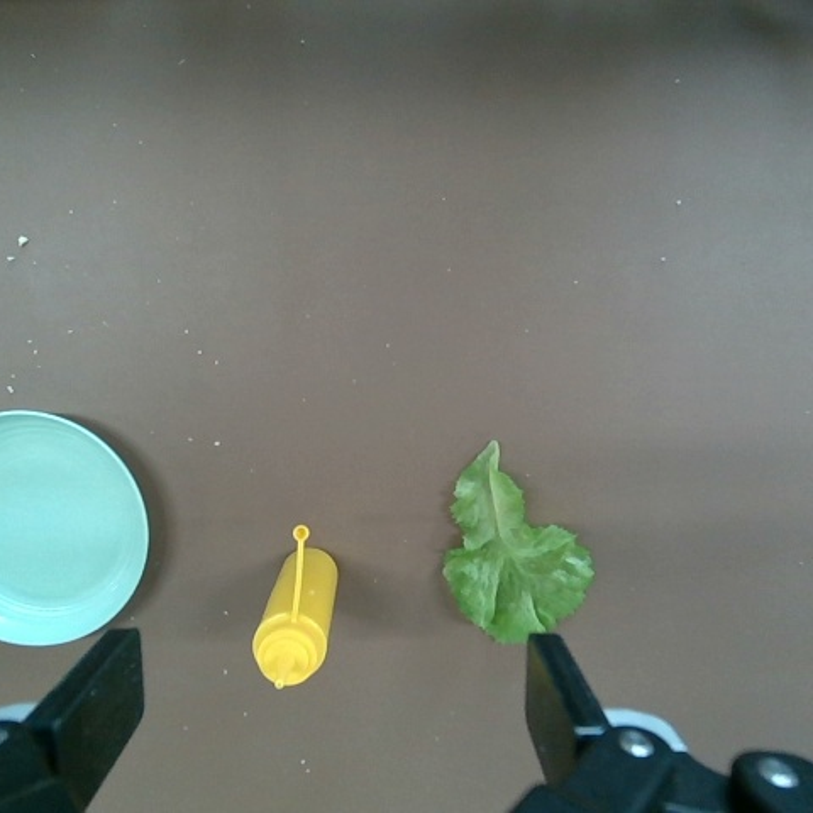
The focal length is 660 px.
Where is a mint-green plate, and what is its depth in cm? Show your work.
Position in the image: (27, 512)
Endpoints: (28, 412), (28, 644)
Size in the image = 644 − 412 = 232 px
Actual size ≈ 19.7 cm
Depth = focal length × actual size / size in the image = 660 × 19.7 / 232 = 56.0 cm
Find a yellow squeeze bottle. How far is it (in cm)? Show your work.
Position in the image: (295, 627)
Endpoints: (269, 599), (330, 621)
Size in the image = √((330 − 269)² + (621 − 599)²) = 65 px
Actual size ≈ 4.4 cm
Depth = focal length × actual size / size in the image = 660 × 4.4 / 65 = 44.7 cm
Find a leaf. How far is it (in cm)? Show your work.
Position in the image: (520, 576)
Endpoints: (455, 498), (557, 620)
Size in the image = √((557 − 455)² + (620 − 498)²) = 159 px
Actual size ≈ 13.7 cm
Depth = focal length × actual size / size in the image = 660 × 13.7 / 159 = 56.9 cm
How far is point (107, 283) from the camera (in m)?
0.535
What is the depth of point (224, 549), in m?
0.560
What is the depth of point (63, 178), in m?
0.526
